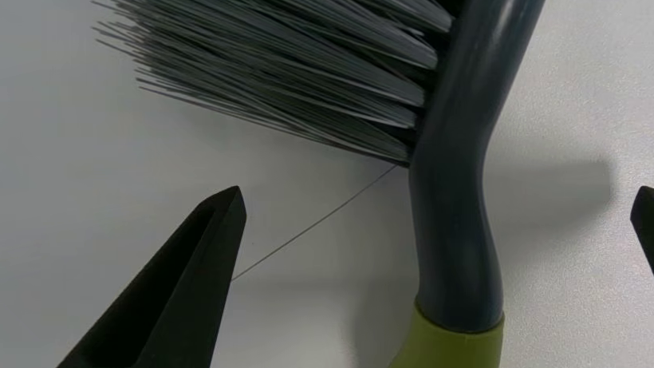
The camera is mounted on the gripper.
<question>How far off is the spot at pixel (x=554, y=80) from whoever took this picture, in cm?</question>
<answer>13 centimetres</answer>
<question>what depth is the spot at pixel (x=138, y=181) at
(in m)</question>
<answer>0.15 metres</answer>
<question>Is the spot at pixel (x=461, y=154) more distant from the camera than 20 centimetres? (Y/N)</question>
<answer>N</answer>
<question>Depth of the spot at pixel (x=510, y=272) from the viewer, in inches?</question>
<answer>5 inches</answer>
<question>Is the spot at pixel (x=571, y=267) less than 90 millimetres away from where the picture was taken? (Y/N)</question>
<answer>N</answer>
